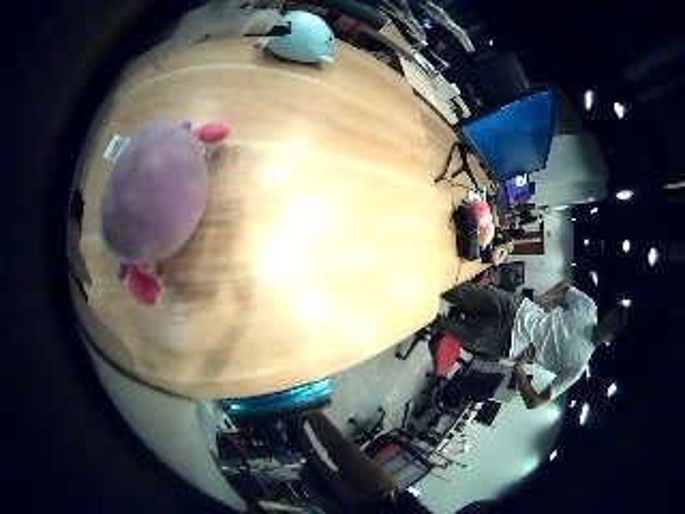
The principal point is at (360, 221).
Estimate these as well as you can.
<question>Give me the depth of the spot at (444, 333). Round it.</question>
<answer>88 cm</answer>
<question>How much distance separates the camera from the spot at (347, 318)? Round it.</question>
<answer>22 cm</answer>
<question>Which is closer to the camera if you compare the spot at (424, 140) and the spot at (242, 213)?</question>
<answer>the spot at (242, 213)</answer>
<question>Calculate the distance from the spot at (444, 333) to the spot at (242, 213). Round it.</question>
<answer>120 cm</answer>
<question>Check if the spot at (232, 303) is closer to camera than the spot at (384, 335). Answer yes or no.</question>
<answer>yes</answer>
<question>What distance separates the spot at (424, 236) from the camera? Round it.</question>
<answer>33 cm</answer>
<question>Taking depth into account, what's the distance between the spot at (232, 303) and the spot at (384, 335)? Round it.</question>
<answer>24 cm</answer>
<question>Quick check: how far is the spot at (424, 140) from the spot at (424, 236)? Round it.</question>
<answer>27 cm</answer>
